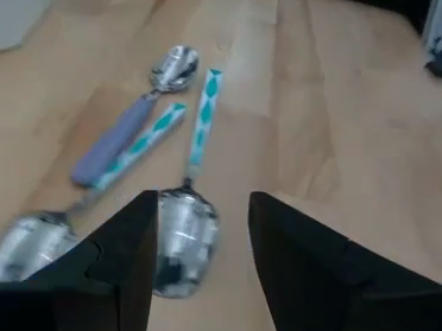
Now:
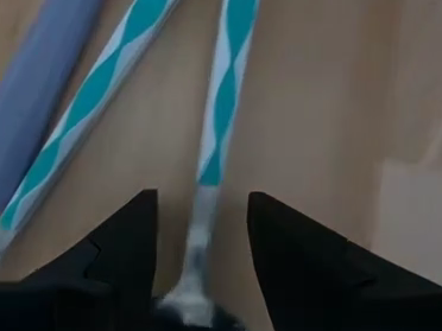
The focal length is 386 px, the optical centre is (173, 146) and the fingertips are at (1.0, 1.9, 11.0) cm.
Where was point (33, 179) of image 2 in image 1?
[112, 171]
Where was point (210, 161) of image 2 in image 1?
[194, 155]
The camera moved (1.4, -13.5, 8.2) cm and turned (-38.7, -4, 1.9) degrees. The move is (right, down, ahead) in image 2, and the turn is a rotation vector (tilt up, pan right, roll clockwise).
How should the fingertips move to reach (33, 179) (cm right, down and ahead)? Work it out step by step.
Same point in image 1: (112, 171)
Lens distortion: small
Without the rotation = (112, 171) rotated by (38.7, 4, -1.9) degrees = (126, -121)
Parallax in y = -121 - 179 = -300 px
Pixels from centre = -121 - 146 = -267 px
Depth = (focal length * move down - pixels from centre * move ahead) / parallax = (386 * (-13.5) - (-267) * 8.2) / (-300) = (-5211 - (-2189.4)) / (-300) = -3021.6 / (-300) = 10.1 cm
Right of the camera = (x - centre x) * depth / focal length = (33 - 173) * 10.1 / 386 = -3.7 cm
Down from the camera = (y - centre y) * depth / focal length = (179 - 146) * 10.1 / 386 = 0.9 cm
Offset = (right, down, depth) - fingertips = (-3.7, 0.9, 10.1) - (1.0, 1.9, 11.0) = (-4.7, -1.0, -0.9) cm
Between the fingers? maybe
